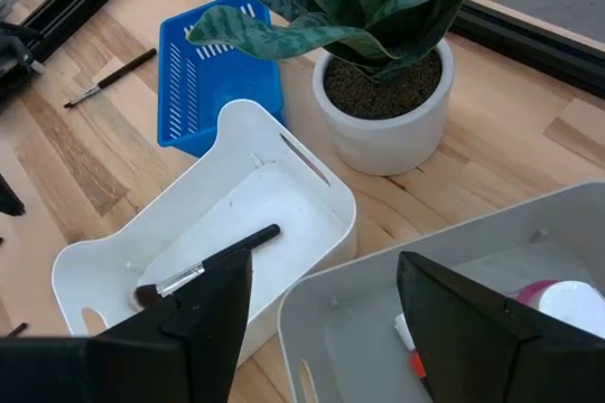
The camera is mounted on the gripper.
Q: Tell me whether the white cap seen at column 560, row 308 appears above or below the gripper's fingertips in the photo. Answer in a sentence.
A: The white cap seen at column 560, row 308 appears below the gripper's fingertips in the photo.
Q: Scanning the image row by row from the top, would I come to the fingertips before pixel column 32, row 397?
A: Yes.
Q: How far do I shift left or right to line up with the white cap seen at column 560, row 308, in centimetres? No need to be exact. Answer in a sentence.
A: Measured sideways from the fingers, the position of the white cap seen at column 560, row 308 is 10 centimetres right.
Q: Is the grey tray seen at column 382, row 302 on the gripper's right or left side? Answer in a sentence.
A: To bring the tool in line with the grey tray seen at column 382, row 302, nudge it right.
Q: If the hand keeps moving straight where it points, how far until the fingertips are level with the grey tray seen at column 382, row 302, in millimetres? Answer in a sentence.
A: Along the gripper's pointing direction, the grey tray seen at column 382, row 302 lies ahead of the fingertips by 123 millimetres.
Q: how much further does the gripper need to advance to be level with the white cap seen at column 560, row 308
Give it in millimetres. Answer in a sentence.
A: Looking down the gripper's axis, the fingertips are behind the white cap seen at column 560, row 308 by 28 millimetres.
